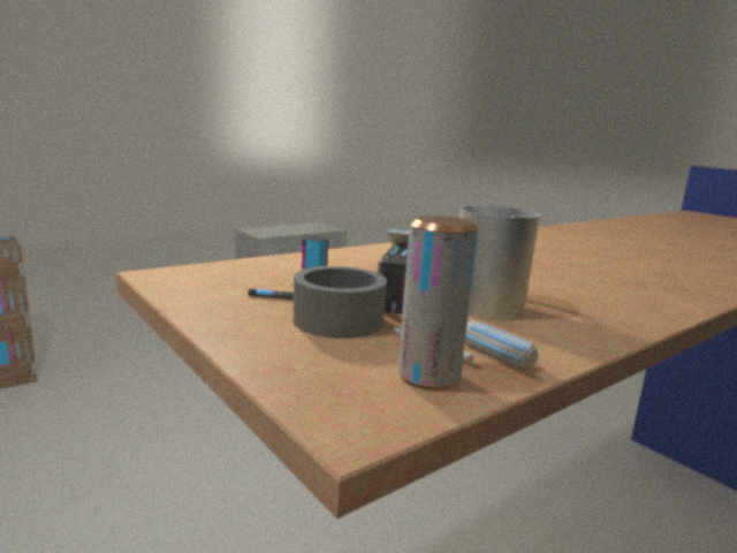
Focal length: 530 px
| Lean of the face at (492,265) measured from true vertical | 1° |
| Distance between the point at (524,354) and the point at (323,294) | 19.2 centimeters |
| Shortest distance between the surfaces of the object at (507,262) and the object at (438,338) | 14.2 centimeters |
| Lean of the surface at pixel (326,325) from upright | 0° |
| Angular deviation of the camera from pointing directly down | 74° |
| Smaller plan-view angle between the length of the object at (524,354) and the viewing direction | 39° |
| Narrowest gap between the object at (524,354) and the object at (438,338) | 4.9 centimeters |
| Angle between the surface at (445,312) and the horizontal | 90° |
